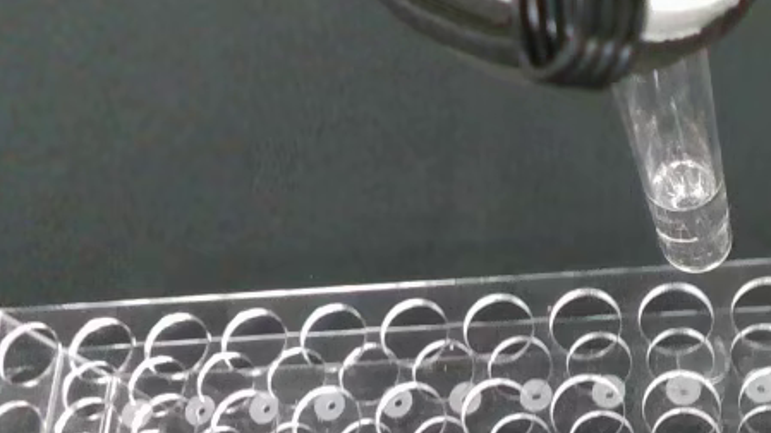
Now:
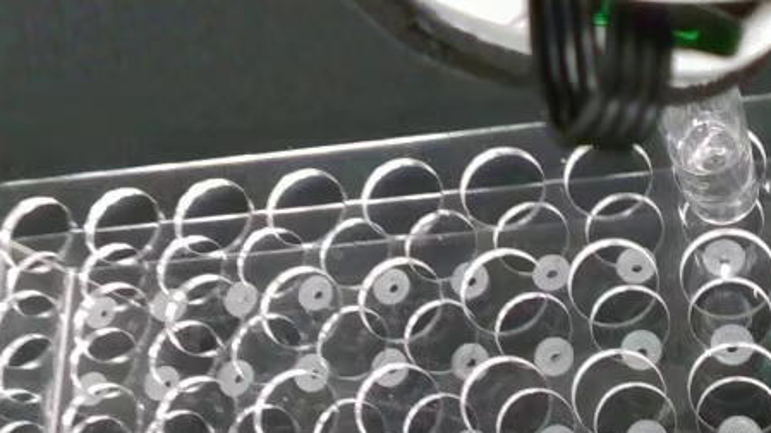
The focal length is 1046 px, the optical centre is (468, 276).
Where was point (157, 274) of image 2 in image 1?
[196, 385]
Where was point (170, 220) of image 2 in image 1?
[218, 339]
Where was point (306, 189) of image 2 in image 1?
[334, 320]
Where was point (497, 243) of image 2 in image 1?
[491, 371]
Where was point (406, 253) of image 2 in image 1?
[413, 377]
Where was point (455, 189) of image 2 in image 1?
[459, 323]
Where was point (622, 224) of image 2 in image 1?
[596, 362]
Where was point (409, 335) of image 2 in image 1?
out of view
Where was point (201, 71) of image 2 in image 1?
[240, 208]
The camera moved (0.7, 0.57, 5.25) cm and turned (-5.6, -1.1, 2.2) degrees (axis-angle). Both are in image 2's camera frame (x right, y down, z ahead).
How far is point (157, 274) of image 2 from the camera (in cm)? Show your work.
Same point in image 1: (196, 385)
Lens distortion: small
With the camera's turn undone = (196, 385) rotated by (5.6, 1.1, -2.2) degrees = (221, 292)
Parallax in x = 221 - 157 = 64 px
Pixels from centre = 221 - 468 = -247 px
Depth = (focal length * move right - pixels from centre * move ahead) / parallax = (1046 * 0.7 - (-247) * 5.25) / 64 = (732.2 - (-1296.75)) / 64 = 2028.95 / 64 = 31.7 cm
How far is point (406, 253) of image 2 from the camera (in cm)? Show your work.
Same point in image 1: (413, 377)
Lens distortion: small
With the camera's turn undone = (413, 377) rotated by (5.6, 1.1, -2.2) degrees = (435, 276)
Parallax in x = 435 - 406 = 29 px
Pixels from centre = 435 - 468 = -33 px
Depth = (focal length * move right - pixels from centre * move ahead) / parallax = (1046 * 0.7 - (-33) * 5.25) / 29 = (732.2 - (-173.25)) / 29 = 905.45 / 29 = 31.2 cm
